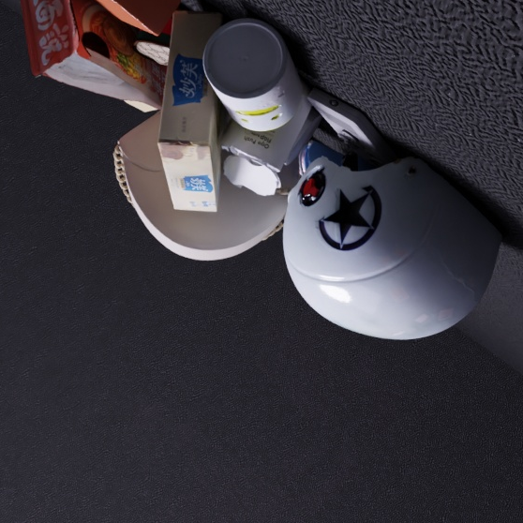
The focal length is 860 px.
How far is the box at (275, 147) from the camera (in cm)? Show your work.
Edge pixels: (304, 86), (249, 189)
Actual size ≈ 13.2 cm
Size in pixels = √((304 - 249)² + (189 - 86)²) = 117 px
Distance = focal length · actual size / size in pixels = 860 · 13.2 / 117 = 97.0 cm
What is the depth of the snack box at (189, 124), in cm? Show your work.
Edge pixels: (190, 12), (189, 211)
Actual size ≈ 22.2 cm
Size in pixels = √((190 - 189)² + (211 - 12)²) = 199 px
Distance = focal length · actual size / size in pixels = 860 · 22.2 / 199 = 95.9 cm
